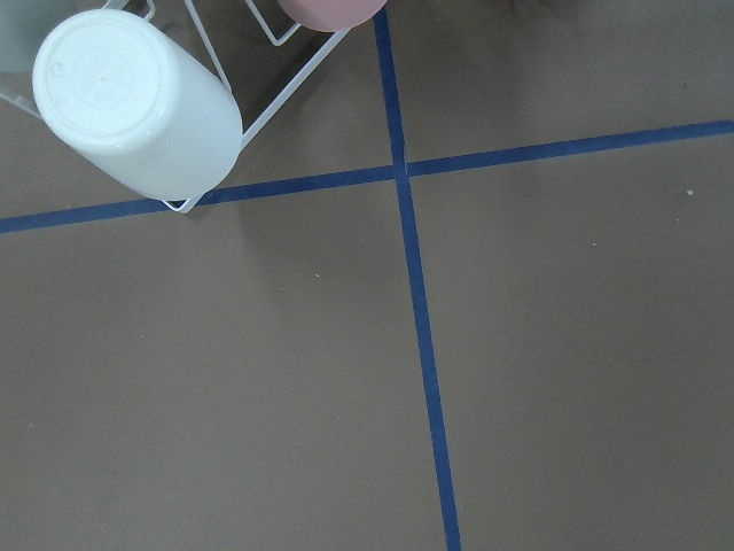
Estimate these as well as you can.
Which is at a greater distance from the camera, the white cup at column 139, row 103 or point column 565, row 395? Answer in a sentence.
Point column 565, row 395 is further away.
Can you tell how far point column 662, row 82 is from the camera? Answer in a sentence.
Its depth is about 14.5 inches.
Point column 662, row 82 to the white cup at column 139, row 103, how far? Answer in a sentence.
That's roughly 13.4 inches.
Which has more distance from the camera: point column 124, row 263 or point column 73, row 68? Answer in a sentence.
The farther one is point column 124, row 263.
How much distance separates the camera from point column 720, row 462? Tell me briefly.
Estimated at 14.4 inches.
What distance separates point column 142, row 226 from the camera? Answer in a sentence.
It's 14.2 inches away.
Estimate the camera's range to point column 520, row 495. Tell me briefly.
Somewhere near 14.3 inches.
